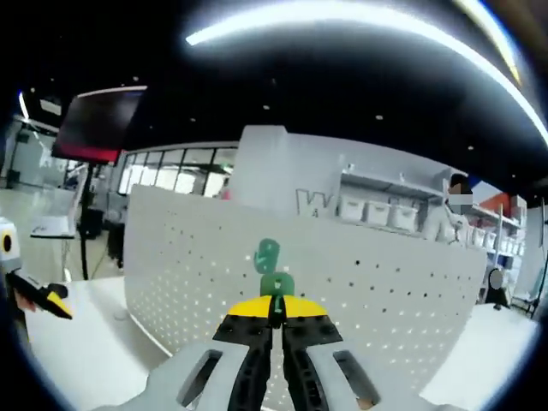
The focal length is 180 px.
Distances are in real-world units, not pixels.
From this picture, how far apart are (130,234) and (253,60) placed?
2181mm

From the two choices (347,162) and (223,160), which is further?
(223,160)

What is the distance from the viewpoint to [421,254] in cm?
15.7

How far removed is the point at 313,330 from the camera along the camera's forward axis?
2.61 inches

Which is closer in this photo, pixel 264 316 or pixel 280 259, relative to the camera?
pixel 264 316

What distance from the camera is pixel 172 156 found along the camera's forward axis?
4285 millimetres

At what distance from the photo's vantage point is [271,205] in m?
2.716

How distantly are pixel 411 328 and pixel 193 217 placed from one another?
0.348 metres

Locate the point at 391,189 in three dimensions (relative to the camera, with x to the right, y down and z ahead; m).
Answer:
(1.535, -0.306, 2.076)

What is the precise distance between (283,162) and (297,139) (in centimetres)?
47.4

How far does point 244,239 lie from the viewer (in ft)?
0.746

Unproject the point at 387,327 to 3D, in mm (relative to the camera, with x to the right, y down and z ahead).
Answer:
(134, 140, 158)

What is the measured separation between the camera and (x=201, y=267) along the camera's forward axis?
247 mm

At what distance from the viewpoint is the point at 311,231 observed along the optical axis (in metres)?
0.202

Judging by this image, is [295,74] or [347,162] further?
[347,162]

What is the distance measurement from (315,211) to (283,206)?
0.480m

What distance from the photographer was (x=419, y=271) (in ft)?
0.507

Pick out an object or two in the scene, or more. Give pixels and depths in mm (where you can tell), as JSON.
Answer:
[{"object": "pegboard", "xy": [368, 291], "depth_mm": 173}, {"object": "green hook", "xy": [271, 271]}]
